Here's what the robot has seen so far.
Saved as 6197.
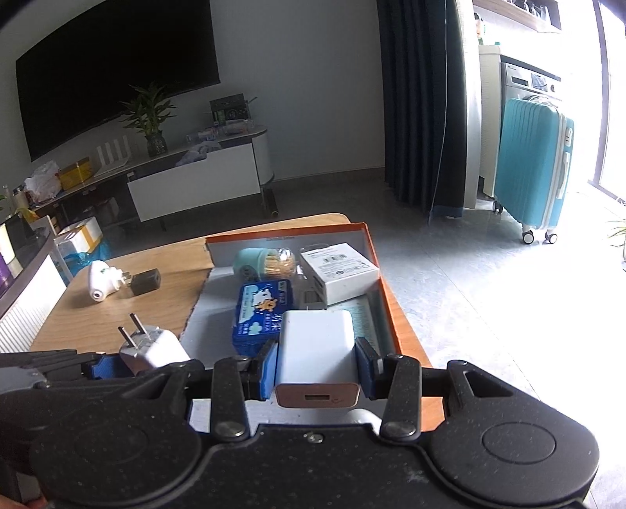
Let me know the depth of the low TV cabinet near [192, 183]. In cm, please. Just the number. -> 120.0
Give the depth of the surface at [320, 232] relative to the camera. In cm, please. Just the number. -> 38.0
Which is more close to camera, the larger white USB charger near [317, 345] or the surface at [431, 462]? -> surface at [431, 462]
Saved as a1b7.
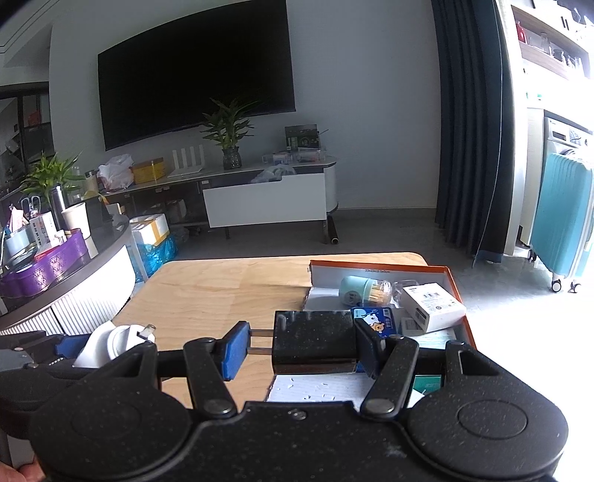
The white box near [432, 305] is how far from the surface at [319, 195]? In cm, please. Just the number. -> 109.6
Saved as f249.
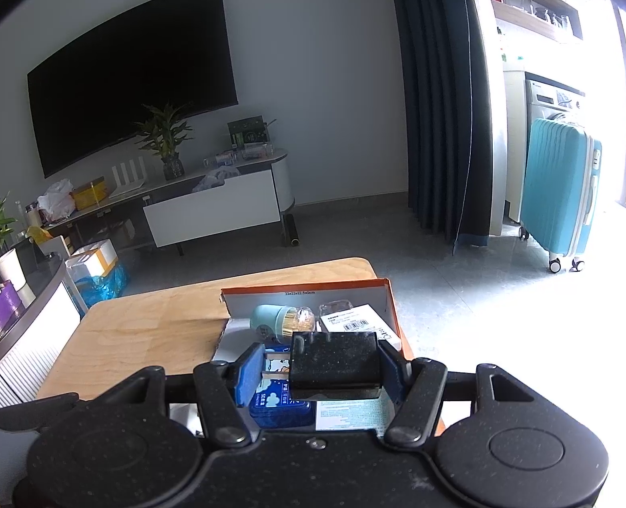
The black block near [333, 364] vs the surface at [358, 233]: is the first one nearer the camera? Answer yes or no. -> yes
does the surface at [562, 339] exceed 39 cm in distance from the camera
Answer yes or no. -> yes
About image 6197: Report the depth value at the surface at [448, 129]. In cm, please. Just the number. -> 103.0
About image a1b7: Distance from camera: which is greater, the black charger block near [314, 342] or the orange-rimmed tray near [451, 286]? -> orange-rimmed tray
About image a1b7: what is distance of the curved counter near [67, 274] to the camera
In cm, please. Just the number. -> 46.1
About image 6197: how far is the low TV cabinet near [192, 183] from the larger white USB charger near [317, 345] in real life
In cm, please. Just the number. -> 129.5
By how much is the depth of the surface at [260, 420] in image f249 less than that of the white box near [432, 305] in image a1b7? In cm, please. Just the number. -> 6.3
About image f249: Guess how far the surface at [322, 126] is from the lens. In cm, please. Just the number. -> 150.7
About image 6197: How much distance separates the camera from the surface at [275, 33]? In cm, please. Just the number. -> 114.1
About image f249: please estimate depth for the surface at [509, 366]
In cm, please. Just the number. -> 66.6
